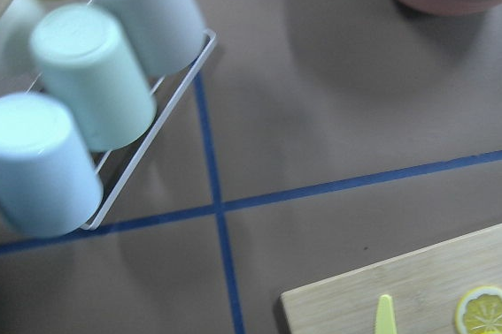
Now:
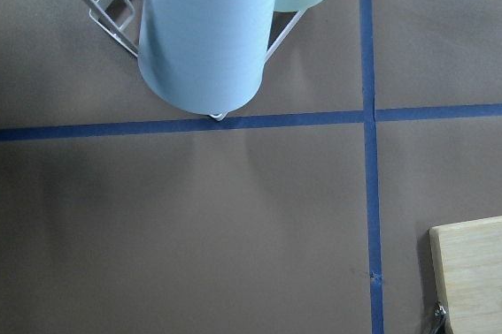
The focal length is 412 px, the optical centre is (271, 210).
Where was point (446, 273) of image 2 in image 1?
[295, 332]
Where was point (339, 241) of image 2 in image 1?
[206, 316]
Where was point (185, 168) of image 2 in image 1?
[69, 272]
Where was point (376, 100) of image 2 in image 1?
[222, 194]
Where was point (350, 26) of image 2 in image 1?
[193, 140]
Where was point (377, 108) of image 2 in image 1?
[224, 201]
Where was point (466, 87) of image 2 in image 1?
[293, 175]
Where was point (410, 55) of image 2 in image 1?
[244, 156]
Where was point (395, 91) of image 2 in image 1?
[236, 186]
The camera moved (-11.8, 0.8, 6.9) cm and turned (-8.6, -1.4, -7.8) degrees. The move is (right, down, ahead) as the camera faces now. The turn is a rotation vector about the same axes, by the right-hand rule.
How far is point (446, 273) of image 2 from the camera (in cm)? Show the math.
Same point in image 1: (295, 332)
Lens distortion: small
Without the rotation = (295, 332) rotated by (8.6, 1.4, 7.8) degrees = (292, 270)
Disparity in x = 292 - 446 = -154 px
Pixels from centre = 292 - 271 = 21 px
Depth = (focal length * move right - pixels from centre * move ahead) / disparity = (412 * (-11.8) - 21 * 6.9) / (-154) = (-4861.6 - 144.9) / (-154) = -5006.5 / (-154) = 32.5 cm
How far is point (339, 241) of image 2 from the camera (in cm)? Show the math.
Same point in image 1: (206, 316)
Lens distortion: small
Without the rotation = (206, 316) rotated by (8.6, 1.4, 7.8) degrees = (209, 243)
Disparity in x = 209 - 339 = -130 px
Pixels from centre = 209 - 271 = -62 px
Depth = (focal length * move right - pixels from centre * move ahead) / disparity = (412 * (-11.8) - (-62) * 6.9) / (-130) = (-4861.6 - (-427.8)) / (-130) = -4433.8 / (-130) = 34.1 cm
